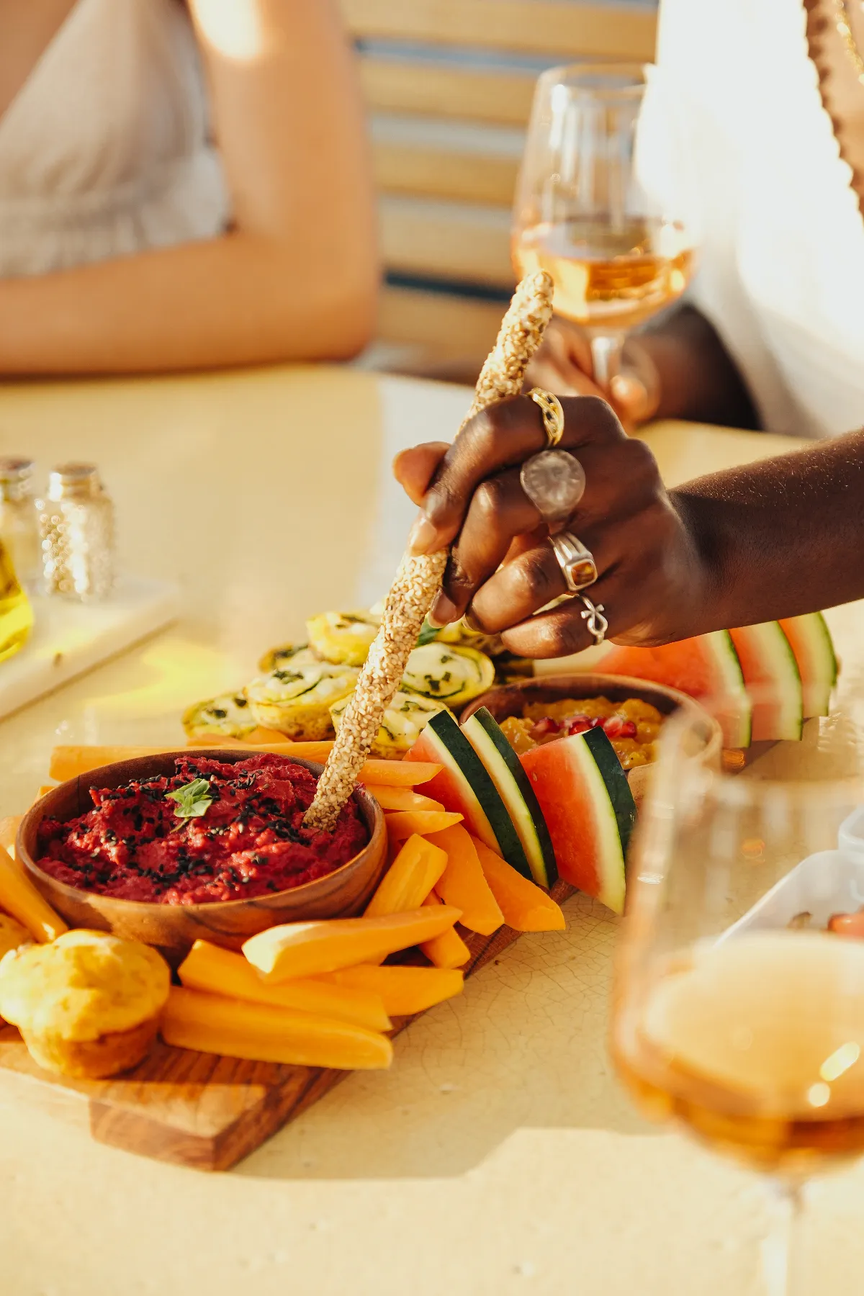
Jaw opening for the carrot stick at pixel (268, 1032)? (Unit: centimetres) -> 1.7
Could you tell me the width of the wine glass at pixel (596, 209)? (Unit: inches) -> 3.1
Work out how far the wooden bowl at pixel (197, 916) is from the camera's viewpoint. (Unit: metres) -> 0.685
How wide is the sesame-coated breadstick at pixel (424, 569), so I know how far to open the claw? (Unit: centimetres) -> 1.3
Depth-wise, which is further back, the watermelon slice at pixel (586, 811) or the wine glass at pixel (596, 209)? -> wine glass
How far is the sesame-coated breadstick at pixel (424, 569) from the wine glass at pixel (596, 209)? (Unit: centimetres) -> 36.5
